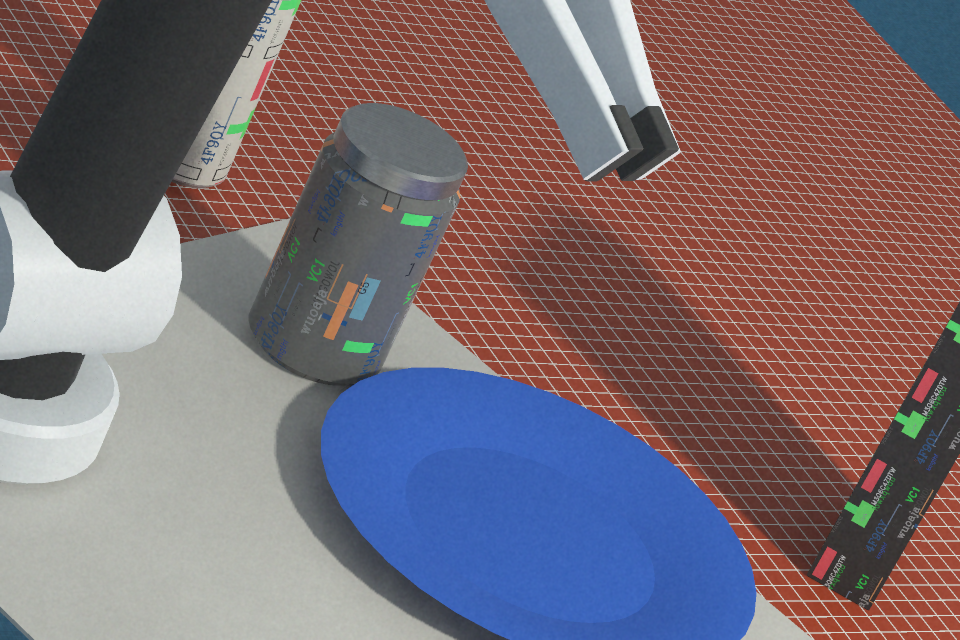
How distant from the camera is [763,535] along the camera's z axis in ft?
5.98

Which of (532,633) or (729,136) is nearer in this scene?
(532,633)

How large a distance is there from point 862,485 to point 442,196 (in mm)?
274

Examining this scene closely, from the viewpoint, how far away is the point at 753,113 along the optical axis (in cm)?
228.2

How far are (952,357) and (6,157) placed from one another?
52.5cm

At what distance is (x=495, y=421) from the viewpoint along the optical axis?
1785mm

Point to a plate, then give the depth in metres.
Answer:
(532, 511), 1.737 metres

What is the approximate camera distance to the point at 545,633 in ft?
5.36

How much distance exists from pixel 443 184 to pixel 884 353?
17.72 inches

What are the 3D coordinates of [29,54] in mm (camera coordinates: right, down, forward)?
(-261, -154, 1944)

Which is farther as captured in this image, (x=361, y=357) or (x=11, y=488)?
(x=361, y=357)

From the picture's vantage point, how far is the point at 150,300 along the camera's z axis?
5.158 feet

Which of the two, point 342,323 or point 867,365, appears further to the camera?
point 867,365

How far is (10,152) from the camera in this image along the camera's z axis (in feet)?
6.04

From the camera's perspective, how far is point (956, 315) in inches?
67.74

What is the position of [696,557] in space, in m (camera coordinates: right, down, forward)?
(0.113, 0.124, 1.749)

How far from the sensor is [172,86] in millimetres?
1478

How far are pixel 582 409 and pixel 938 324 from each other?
1.281 feet
